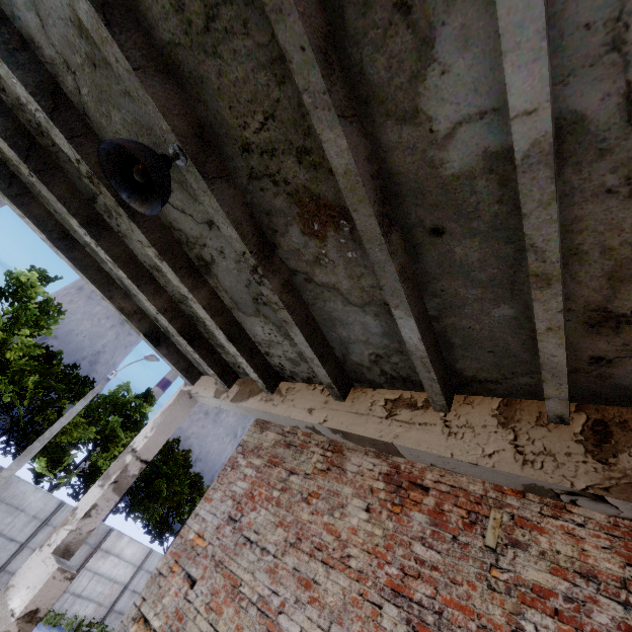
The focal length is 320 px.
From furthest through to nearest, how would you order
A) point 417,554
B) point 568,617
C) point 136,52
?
1. point 417,554
2. point 568,617
3. point 136,52

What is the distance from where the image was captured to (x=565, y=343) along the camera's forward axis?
2.37 m

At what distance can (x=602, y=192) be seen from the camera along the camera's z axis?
73.5 inches

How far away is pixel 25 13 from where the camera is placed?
257 centimetres

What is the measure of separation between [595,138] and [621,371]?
6.20ft

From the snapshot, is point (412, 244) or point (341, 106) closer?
point (341, 106)

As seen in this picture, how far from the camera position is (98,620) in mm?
16303

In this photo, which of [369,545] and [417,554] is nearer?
[417,554]

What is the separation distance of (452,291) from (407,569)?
9.00 ft

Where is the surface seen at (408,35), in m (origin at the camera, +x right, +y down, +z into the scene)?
(0.50, -1.51, 1.74)

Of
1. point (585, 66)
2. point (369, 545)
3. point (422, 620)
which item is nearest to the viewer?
point (585, 66)

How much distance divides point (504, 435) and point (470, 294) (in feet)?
4.59

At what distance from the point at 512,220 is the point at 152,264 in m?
4.13

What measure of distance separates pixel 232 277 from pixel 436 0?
293 cm

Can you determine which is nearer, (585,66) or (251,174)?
(585,66)

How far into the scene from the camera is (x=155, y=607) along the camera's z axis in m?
4.02

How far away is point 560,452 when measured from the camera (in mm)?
2709

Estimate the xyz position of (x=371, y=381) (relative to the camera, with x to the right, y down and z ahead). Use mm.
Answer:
(696, 823, 4106)

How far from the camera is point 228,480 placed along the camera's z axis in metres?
5.01

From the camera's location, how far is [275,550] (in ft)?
12.8

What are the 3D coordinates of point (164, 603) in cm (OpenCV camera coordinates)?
(-187, 353, 401)

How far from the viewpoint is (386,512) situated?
3667 millimetres

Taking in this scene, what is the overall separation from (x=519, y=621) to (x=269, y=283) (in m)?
3.51
